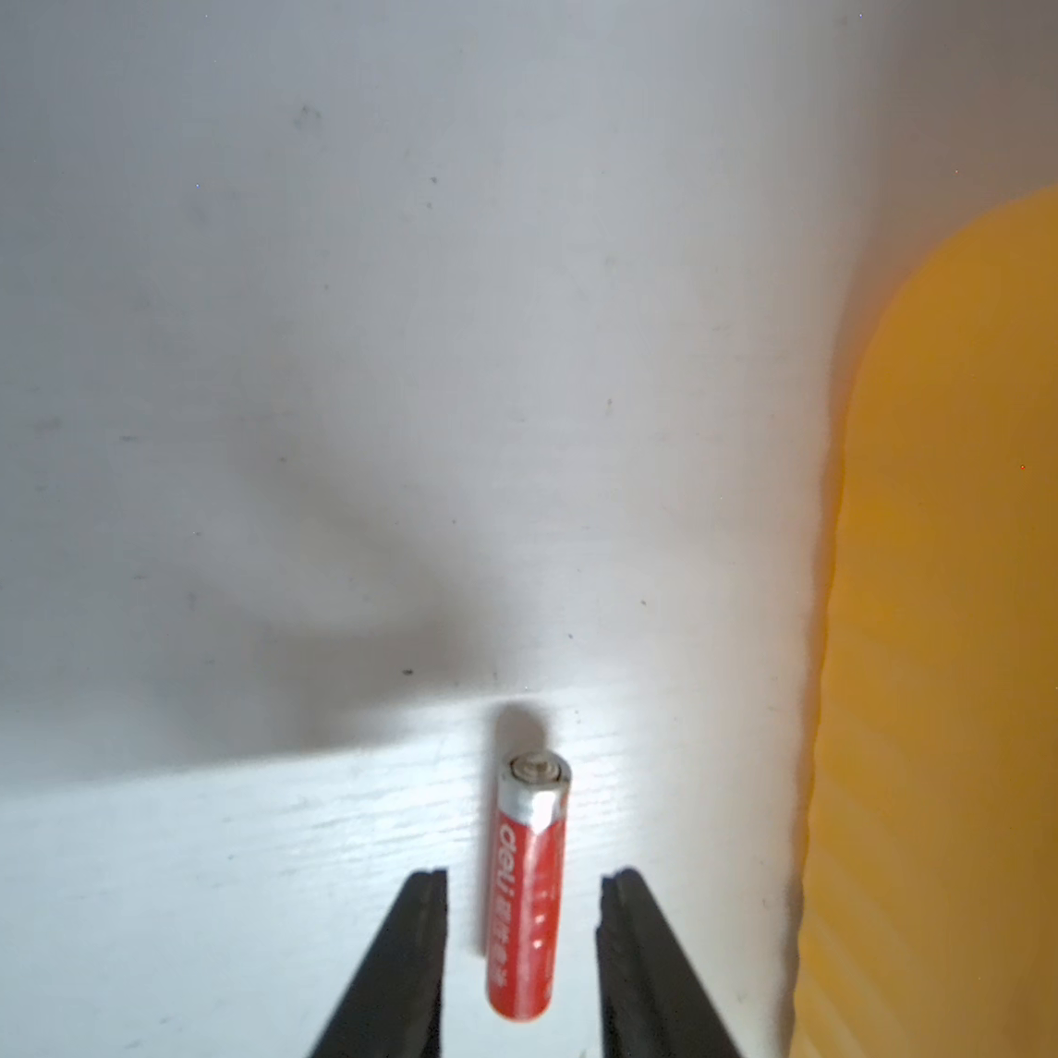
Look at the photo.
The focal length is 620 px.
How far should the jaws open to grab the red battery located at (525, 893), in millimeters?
I'd put it at 13 millimeters.
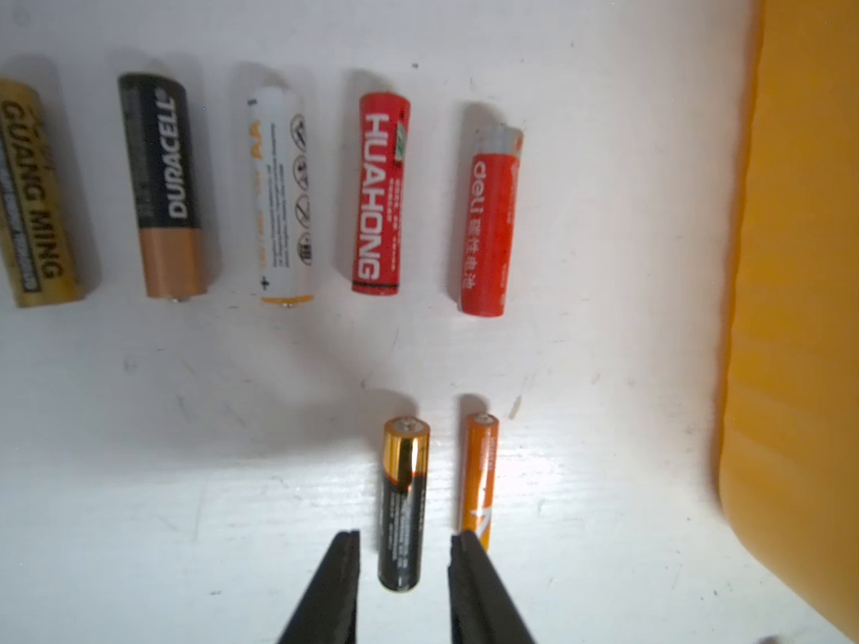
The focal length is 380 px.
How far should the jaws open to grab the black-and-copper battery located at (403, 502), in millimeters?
I'd put it at 13 millimeters.
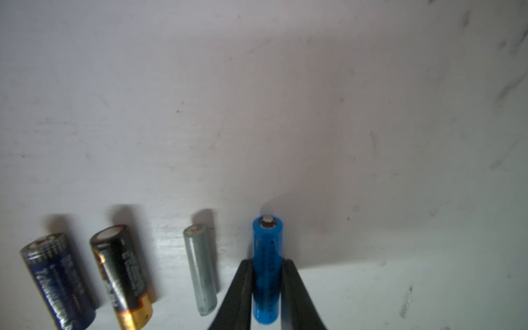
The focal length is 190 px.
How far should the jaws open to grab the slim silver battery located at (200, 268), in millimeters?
I'd put it at 11 millimeters.
